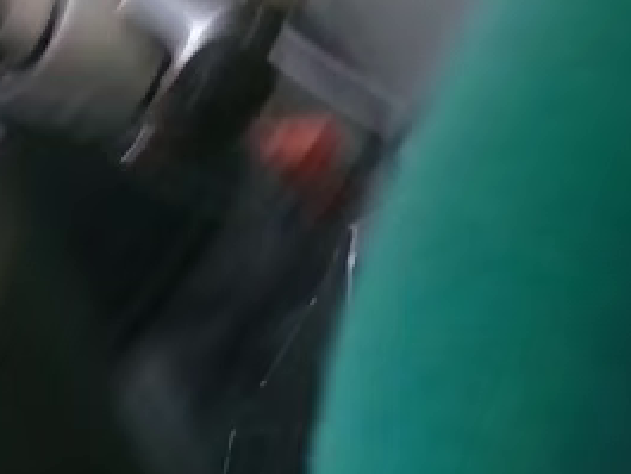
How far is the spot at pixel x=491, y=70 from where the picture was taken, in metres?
0.062 m
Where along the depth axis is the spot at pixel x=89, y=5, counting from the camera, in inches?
15.9 in
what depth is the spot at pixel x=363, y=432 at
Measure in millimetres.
64 mm
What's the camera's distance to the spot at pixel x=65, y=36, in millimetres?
397 mm
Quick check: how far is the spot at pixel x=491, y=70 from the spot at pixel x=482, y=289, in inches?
0.6 in
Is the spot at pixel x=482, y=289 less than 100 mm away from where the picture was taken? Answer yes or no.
Yes
